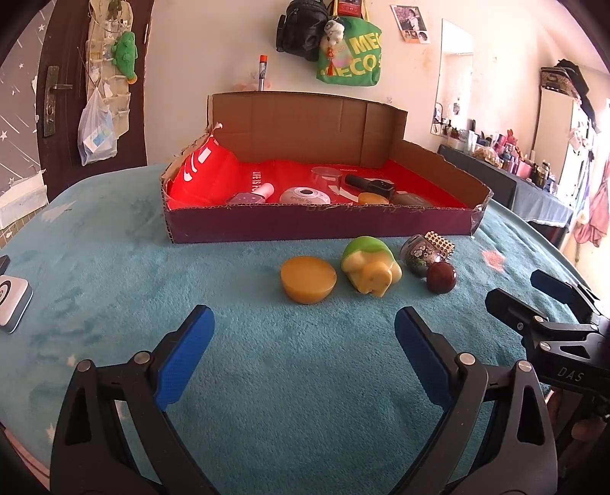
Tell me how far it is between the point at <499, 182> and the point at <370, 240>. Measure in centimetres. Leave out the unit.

115.5

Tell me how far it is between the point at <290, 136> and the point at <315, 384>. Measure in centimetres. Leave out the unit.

39.5

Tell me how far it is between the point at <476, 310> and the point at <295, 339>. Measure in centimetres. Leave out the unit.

15.0

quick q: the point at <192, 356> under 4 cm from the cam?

no

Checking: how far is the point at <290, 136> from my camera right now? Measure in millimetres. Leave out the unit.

395

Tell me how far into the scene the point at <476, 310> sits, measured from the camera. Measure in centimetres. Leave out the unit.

15.1

